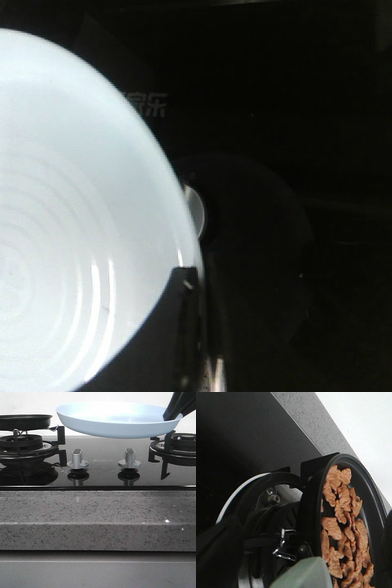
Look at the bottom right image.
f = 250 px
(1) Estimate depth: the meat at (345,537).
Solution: 22.4 centimetres
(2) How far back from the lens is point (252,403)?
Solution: 27.1 centimetres
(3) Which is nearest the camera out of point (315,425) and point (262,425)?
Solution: point (262,425)
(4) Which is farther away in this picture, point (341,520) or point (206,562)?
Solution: point (341,520)
